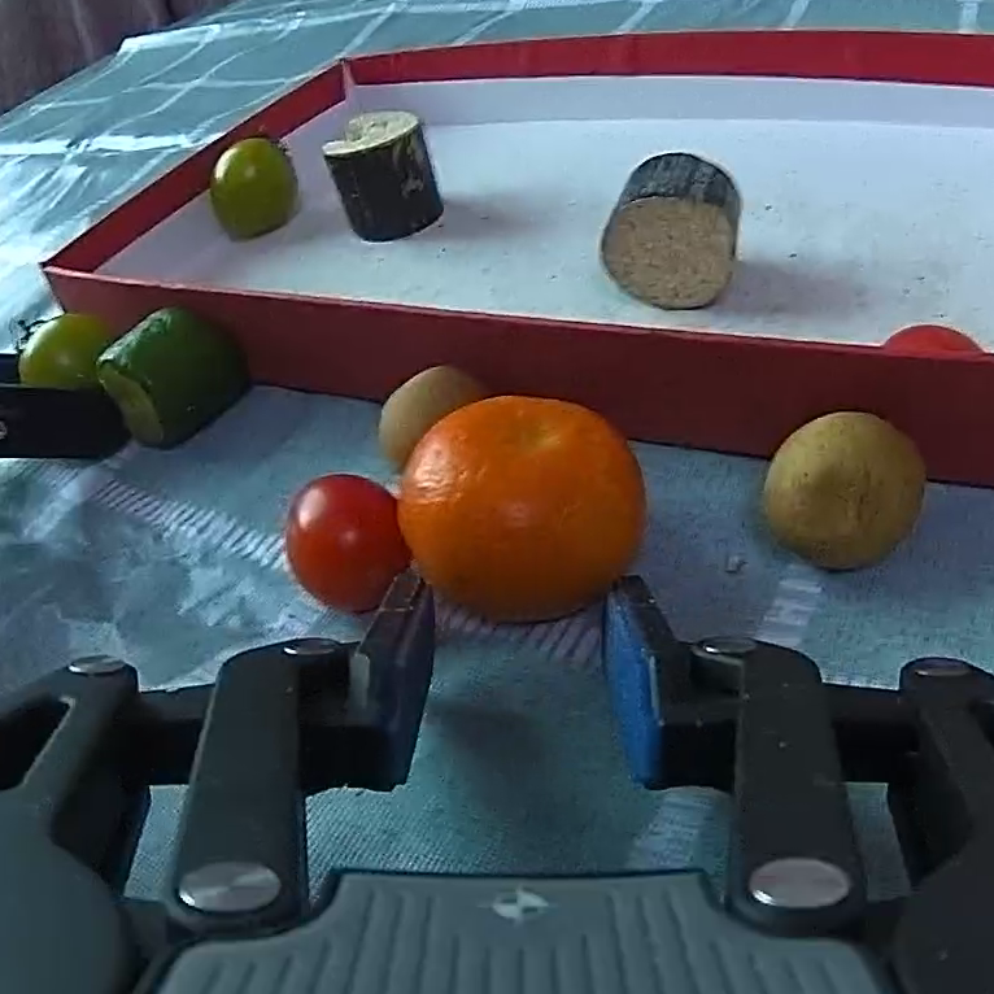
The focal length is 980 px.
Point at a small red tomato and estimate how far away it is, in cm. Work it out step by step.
Position in the image: (343, 544)
Opposite edges: (327, 475), (361, 611)
Apparent size = sqrt((361 - 327)**2 + (611 - 475)**2) = 140 px
Real size ~ 2.6 cm
Depth = focal length * real size / apparent size = 980 * 2.6 / 140 = 18.2 cm
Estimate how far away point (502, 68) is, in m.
0.389
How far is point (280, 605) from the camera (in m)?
0.194
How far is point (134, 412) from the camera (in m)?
0.241
